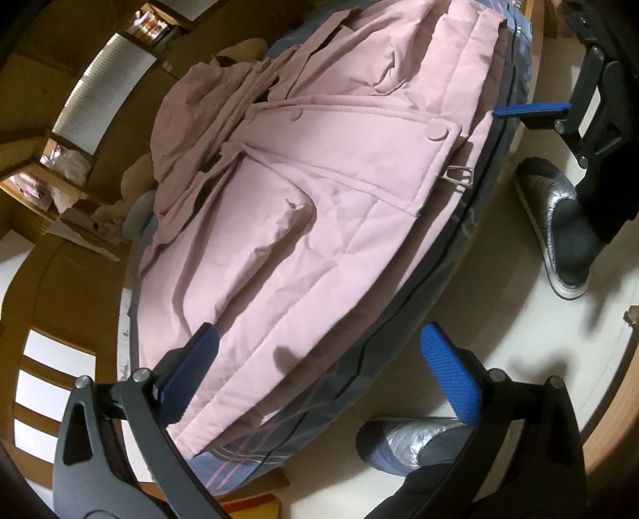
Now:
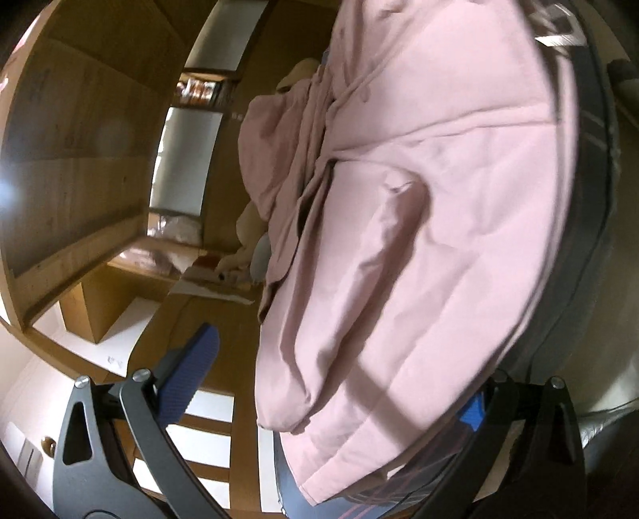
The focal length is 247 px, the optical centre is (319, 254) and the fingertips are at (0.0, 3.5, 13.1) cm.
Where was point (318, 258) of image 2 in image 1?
[212, 232]
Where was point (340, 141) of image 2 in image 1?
[255, 139]
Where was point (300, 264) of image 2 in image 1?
[196, 234]
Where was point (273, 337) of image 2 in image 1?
[157, 293]
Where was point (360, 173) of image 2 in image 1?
[267, 178]
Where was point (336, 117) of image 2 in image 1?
[259, 115]
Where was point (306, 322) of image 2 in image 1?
[195, 283]
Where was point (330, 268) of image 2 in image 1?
[225, 243]
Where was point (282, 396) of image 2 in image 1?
[170, 342]
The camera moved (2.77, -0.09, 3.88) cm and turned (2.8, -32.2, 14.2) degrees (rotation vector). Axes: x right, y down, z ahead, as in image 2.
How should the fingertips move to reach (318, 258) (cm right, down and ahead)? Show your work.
Same point in image 1: (212, 232)
Lens distortion: too large to triangulate
Estimated depth ≈ 17.1 cm
Right of the camera = (x - centre x) × depth / focal length = (318 - 319) × 17.1 / 247 = -0.1 cm
Down from the camera = (y - centre y) × depth / focal length = (258 - 254) × 17.1 / 247 = 0.3 cm
From the fingertips = (right, down, depth) - fingertips = (-0.1, 0.3, 17.1) - (0.0, 3.5, 13.1) = (-0.1, -3.2, 4.0) cm
Between the fingers? no
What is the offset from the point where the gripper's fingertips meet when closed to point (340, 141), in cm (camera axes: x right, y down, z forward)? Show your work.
Same point in image 1: (255, 139)
Lens distortion: too large to triangulate
Estimated depth ≈ 21.8 cm
Right of the camera ≈ 2.0 cm
Down from the camera ≈ -10.9 cm
From the fingertips = (right, down, depth) - fingertips = (2.0, -10.9, 21.8) - (0.0, 3.5, 13.1) = (2.0, -14.4, 8.7) cm
Between the fingers? no
